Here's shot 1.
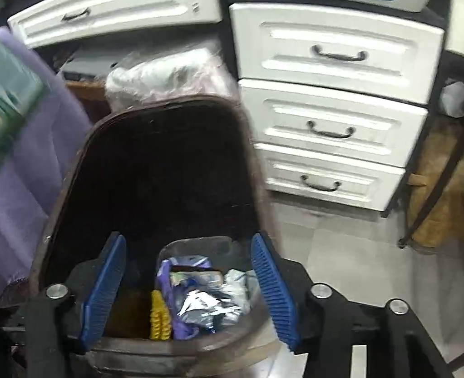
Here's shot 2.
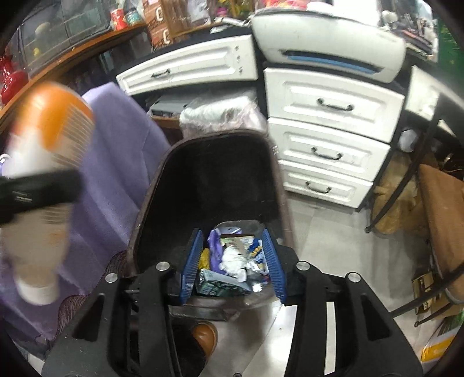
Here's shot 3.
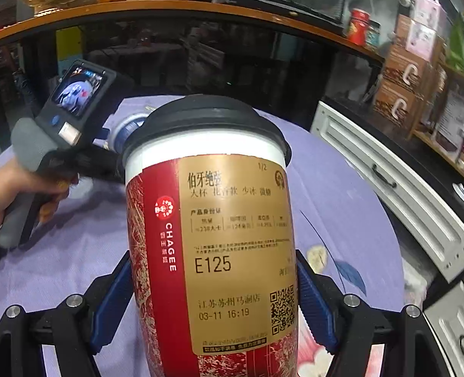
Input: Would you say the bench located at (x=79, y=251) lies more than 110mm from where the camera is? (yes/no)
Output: yes
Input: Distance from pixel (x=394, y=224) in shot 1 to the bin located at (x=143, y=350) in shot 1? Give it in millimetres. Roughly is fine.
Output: 855mm
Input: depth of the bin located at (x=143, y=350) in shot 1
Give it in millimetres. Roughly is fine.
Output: 153mm
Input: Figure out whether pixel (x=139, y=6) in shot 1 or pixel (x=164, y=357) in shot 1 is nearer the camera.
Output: pixel (x=164, y=357) in shot 1
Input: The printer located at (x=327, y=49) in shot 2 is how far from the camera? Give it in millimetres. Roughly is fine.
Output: 284mm
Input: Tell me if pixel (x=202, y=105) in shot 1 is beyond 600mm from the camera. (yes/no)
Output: no
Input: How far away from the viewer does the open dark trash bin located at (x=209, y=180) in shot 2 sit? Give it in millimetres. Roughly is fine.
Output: 421mm
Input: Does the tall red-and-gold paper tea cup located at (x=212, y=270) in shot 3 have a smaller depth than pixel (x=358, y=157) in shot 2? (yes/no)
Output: yes
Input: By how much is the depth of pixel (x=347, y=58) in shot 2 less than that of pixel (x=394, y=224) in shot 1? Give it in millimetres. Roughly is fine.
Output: 503mm
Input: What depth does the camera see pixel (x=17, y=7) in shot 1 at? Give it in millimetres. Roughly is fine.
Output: 574mm
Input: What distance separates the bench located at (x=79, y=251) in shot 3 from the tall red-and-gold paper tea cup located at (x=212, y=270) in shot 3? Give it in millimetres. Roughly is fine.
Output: 222mm
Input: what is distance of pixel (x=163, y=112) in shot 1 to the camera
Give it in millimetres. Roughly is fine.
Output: 351mm
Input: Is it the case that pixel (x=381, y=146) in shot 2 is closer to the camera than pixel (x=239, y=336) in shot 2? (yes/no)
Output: yes
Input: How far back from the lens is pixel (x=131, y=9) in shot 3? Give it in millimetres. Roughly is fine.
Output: 428mm
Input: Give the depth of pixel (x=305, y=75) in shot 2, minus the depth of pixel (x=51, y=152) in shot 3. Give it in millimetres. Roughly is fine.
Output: 245mm
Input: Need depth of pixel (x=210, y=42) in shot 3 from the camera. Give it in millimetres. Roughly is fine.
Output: 1804mm
